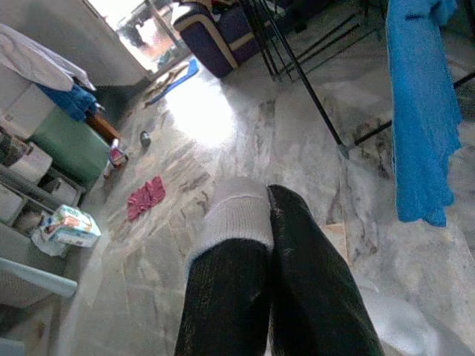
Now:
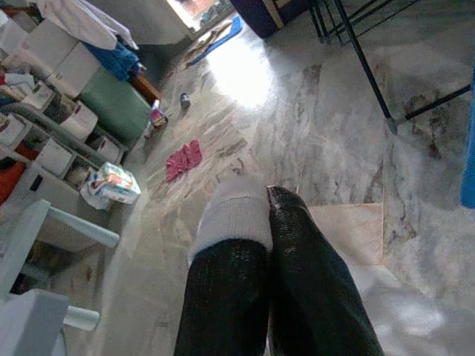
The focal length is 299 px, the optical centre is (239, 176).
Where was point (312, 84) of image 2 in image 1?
[268, 118]
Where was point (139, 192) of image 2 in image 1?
[99, 234]
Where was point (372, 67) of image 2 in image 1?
[321, 100]
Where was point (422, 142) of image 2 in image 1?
[372, 164]
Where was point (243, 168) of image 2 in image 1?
[207, 201]
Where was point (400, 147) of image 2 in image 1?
[353, 171]
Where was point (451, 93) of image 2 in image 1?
[390, 120]
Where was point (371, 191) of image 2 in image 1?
[332, 213]
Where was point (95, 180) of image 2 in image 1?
[49, 224]
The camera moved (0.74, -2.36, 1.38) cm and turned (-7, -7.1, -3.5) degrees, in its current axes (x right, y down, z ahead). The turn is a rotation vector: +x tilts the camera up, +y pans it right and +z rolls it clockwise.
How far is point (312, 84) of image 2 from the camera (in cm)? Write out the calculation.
Same point in image 1: (268, 118)
Lens distortion: small
With the camera's turn undone = (268, 118) rotated by (7, 7.1, 3.5) degrees = (313, 80)
Disparity in y = 80 - 84 = -4 px, too small to triangulate
Depth ≈ 142.8 cm
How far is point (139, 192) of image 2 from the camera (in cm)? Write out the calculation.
Same point in image 1: (99, 234)
Lens distortion: small
With the camera's turn undone = (99, 234) rotated by (7, 7.1, 3.5) degrees = (142, 188)
Disparity in y = 188 - 192 = -4 px, too small to triangulate
Depth ≈ 176.1 cm
